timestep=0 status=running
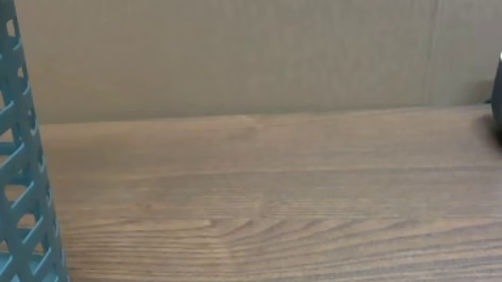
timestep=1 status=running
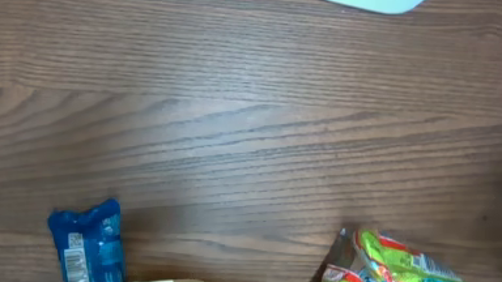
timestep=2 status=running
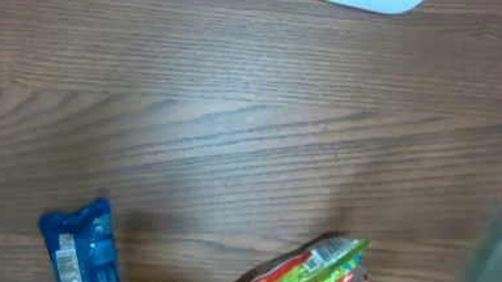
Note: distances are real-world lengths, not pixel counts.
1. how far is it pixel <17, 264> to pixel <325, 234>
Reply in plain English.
distance from pixel <17, 264> to pixel <325, 234> is roughly 27.9 cm
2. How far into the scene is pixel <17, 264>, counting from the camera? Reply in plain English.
In this image, the depth of pixel <17, 264> is roughly 33.9 cm.
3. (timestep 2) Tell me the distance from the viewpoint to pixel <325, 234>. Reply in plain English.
The distance between the lens and pixel <325, 234> is 40.4 cm.
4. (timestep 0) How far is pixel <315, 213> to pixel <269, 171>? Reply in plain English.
A string stretched from pixel <315, 213> to pixel <269, 171> would measure 9.0 cm.
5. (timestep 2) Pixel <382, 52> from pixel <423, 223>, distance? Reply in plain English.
From pixel <382, 52> to pixel <423, 223> it is 16.9 cm.
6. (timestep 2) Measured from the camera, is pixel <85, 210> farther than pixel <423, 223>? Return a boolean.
False
